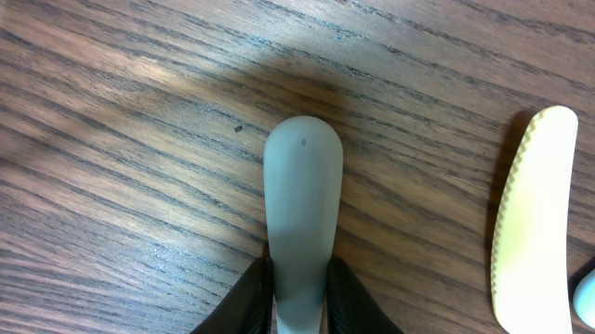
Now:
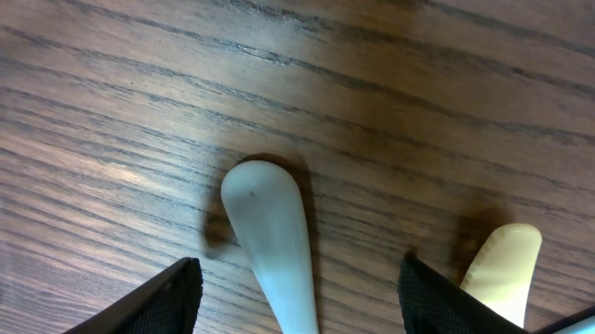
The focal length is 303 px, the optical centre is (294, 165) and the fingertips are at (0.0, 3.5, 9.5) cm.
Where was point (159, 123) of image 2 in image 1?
[205, 11]
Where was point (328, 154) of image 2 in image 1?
[370, 47]
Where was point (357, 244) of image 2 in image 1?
[393, 158]
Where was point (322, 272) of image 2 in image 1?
[354, 199]
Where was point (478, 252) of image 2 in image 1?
[515, 155]
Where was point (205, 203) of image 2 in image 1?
[237, 107]
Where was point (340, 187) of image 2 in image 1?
[379, 87]
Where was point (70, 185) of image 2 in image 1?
[84, 85]
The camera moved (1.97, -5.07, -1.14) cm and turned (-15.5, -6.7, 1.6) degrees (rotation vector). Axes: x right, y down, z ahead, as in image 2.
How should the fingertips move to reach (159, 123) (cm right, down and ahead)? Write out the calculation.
Same point in image 1: (205, 11)
Lens distortion: small
With the camera's turn undone = (205, 11) rotated by (15.5, 6.7, -1.6) degrees = (223, -102)
Shift in y = -102 - 123 = -225 px
Pixels from centre = -102 - 165 = -267 px
Depth = (focal length · move down - pixels from centre · move ahead) / shift = (303 · (-5.07) - (-267) · (-1.14)) / (-225) = (-1536.21 - 304.38) / (-225) = -1840.59 / (-225) = 8.2 cm
Right of the camera = (x - centre x) · depth / focal length = (159 - 294) · 8.2 / 303 = -3.7 cm
Down from the camera = (y - centre y) · depth / focal length = (123 - 165) · 8.2 / 303 = -1.1 cm
Offset = (right, down, depth) - fingertips = (-3.7, -1.1, 8.2) - (0.0, 3.5, 9.5) = (-3.7, -4.6, -1.3) cm
Between the fingers? no
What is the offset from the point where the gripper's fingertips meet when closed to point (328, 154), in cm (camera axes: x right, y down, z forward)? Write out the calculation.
Same point in image 1: (370, 47)
Lens distortion: small
With the camera's turn undone = (370, 47) rotated by (15.5, 6.7, -1.6) degrees = (420, -73)
Shift in y = -73 - 154 = -227 px
Pixels from centre = -73 - 165 = -238 px
Depth = (focal length · move down - pixels from centre · move ahead) / shift = (303 · (-5.07) - (-238) · (-1.14)) / (-227) = (-1536.21 - 271.32) / (-227) = -1807.53 / (-227) = 8.0 cm
Right of the camera = (x - centre x) · depth / focal length = (328 - 294) · 8.0 / 303 = 0.9 cm
Down from the camera = (y - centre y) · depth / focal length = (154 - 165) · 8.0 / 303 = -0.3 cm
Offset = (right, down, depth) - fingertips = (0.9, -0.3, 8.0) - (0.0, 3.5, 9.5) = (0.9, -3.8, -1.5) cm
Between the fingers? no
